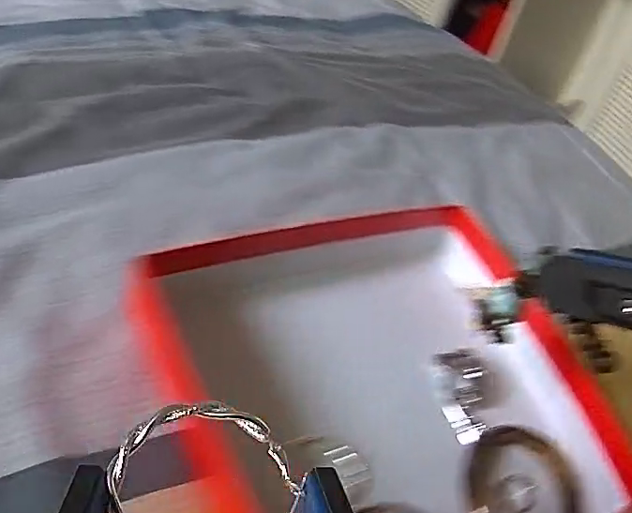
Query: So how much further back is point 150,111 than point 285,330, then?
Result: 112 mm
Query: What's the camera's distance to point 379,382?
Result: 285 mm
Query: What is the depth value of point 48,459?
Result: 197 mm
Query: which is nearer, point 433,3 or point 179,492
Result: point 179,492
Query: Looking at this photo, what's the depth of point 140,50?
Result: 476 mm
